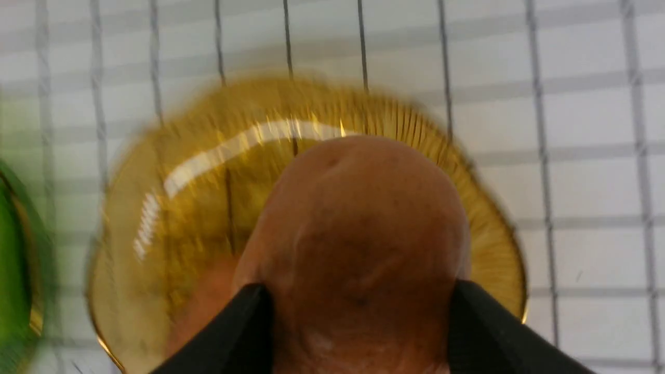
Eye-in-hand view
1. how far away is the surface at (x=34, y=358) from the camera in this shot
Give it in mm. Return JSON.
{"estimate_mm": 345}
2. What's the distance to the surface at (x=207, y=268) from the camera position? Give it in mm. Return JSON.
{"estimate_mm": 303}
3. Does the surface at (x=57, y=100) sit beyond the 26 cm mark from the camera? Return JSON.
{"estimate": true}
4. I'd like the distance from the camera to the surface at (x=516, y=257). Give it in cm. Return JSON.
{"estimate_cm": 23.0}
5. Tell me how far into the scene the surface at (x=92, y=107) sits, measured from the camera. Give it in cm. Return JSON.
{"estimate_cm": 32.8}
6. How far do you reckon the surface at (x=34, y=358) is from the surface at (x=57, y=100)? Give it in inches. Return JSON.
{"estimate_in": 7.4}
